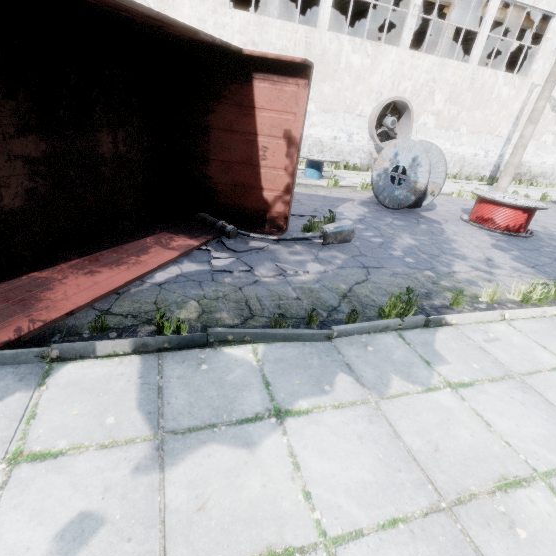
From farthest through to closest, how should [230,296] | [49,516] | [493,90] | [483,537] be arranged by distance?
[493,90]
[230,296]
[483,537]
[49,516]

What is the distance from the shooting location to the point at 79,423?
2.51 metres

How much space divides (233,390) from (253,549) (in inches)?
50.6

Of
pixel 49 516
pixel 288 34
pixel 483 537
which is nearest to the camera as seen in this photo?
pixel 49 516

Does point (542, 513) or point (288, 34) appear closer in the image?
point (542, 513)

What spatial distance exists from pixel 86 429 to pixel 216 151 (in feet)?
17.1

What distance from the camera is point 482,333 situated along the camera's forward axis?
15.0 feet

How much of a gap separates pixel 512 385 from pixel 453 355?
0.65 meters

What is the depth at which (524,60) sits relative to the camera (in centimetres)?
3532

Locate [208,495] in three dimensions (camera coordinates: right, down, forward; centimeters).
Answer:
(-49, 152, 218)

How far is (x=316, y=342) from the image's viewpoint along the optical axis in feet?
12.7

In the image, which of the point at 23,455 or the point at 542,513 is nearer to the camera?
the point at 23,455

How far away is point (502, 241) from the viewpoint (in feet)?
29.4

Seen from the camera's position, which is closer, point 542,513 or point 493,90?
point 542,513

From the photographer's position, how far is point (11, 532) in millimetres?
1831

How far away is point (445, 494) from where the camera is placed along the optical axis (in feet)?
7.88

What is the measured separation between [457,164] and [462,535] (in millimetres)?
20565

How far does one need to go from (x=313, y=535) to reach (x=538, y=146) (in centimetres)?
2551

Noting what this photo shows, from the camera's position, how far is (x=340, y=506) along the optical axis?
2243 mm

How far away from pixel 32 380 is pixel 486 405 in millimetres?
4398

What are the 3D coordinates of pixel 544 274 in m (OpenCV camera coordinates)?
(5.76, -0.06, 7.09)

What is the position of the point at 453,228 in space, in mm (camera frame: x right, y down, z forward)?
(5096, -1420, 9511)

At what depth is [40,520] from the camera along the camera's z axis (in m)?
1.90
